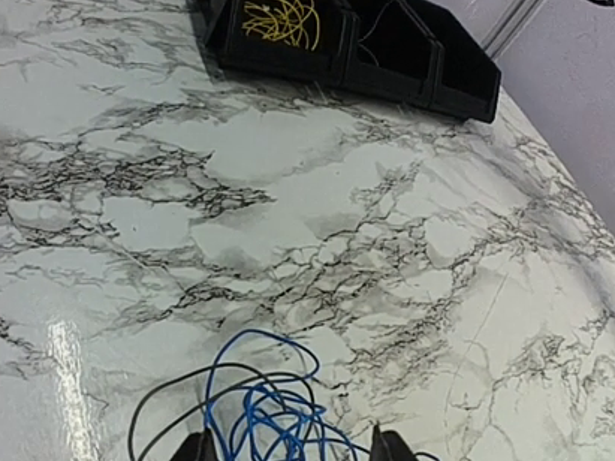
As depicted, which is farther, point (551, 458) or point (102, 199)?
point (551, 458)

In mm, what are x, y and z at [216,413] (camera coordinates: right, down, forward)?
(-47, 96, 249)

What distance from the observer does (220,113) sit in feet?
1.303

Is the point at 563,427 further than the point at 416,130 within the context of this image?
No

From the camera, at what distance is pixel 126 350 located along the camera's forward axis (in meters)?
0.246

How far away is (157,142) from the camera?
344mm

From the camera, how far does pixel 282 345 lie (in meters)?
0.295

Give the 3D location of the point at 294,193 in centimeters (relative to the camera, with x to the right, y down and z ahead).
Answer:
(-1.0, -2.8, 37.9)

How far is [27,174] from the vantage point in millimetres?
275

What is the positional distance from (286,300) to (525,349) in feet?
0.735

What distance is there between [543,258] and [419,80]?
0.769ft

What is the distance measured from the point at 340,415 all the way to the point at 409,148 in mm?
303

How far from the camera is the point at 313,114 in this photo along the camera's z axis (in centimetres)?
45.9

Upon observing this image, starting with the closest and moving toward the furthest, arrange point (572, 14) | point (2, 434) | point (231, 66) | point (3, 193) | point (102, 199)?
point (2, 434)
point (3, 193)
point (102, 199)
point (231, 66)
point (572, 14)

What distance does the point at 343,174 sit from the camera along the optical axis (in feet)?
1.388

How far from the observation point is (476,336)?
38.0 centimetres

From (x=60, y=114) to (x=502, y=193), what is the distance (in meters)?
0.457

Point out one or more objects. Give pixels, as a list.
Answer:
- dark strand (154, 410)
- blue cable (273, 437)
